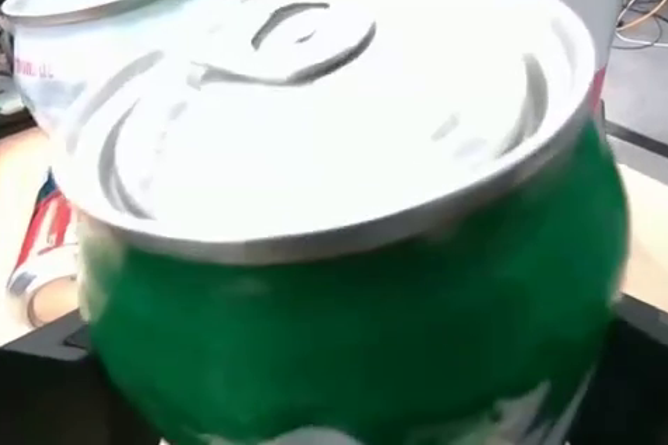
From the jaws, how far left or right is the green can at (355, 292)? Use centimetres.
0.6 cm to the left.

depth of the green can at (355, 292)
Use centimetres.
5.0 cm.

